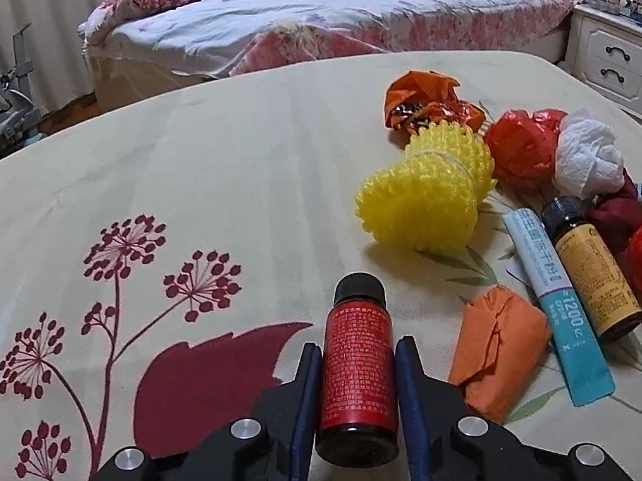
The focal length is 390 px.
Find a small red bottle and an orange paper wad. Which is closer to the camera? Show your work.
Small red bottle: pixel (357, 371), depth ≈ 10.7 cm
Orange paper wad: pixel (498, 356), depth ≈ 13.2 cm
Comparison: 10.7 < 13.2
Closer: small red bottle
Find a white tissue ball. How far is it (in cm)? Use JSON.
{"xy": [587, 157], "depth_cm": 17.1}
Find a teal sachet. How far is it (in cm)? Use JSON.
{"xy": [558, 305], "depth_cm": 14.8}
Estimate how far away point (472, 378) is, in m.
0.130
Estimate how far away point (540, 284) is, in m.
0.155
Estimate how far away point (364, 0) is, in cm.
72.8
